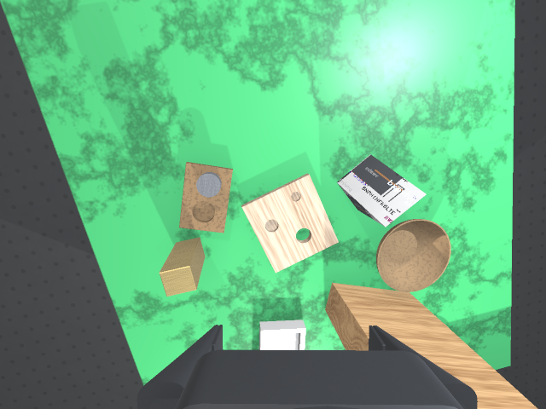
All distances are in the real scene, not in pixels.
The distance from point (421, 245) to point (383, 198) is 12.1 centimeters.
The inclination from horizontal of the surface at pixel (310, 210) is 0°.
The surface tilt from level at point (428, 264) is 53°.
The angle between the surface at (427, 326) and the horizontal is 90°.
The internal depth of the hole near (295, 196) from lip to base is 0.4 centimeters.
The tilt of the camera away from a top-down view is 15°.
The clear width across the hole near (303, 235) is 2.1 centimeters.
